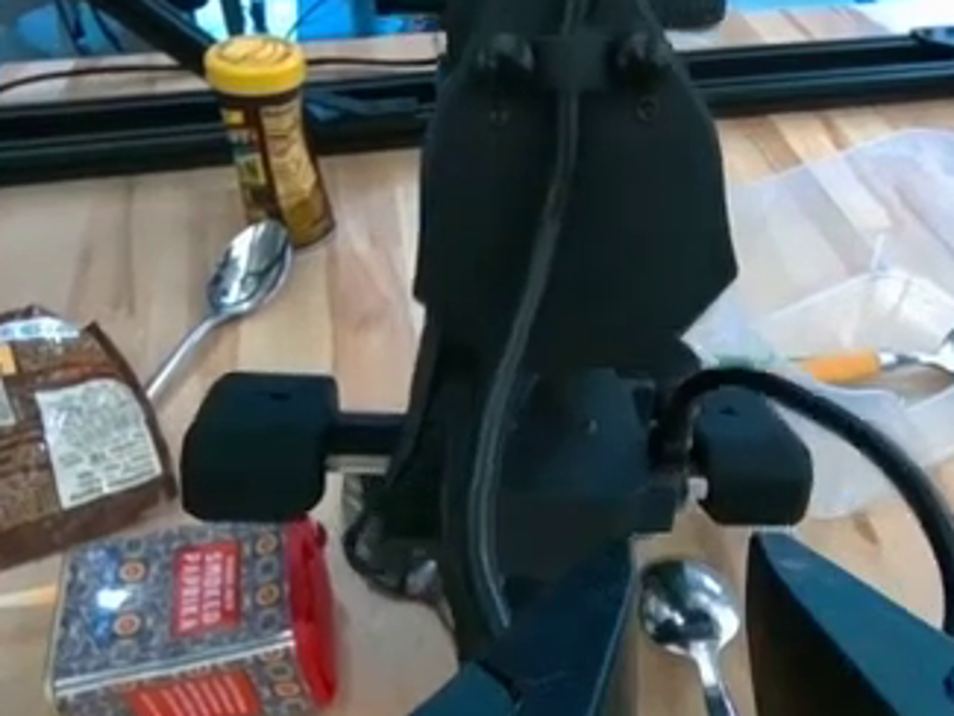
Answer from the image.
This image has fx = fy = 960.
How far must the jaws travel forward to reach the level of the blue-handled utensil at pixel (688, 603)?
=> 21.9 cm
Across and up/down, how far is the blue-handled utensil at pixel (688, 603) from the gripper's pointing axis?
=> right 1.5 cm, down 13.4 cm
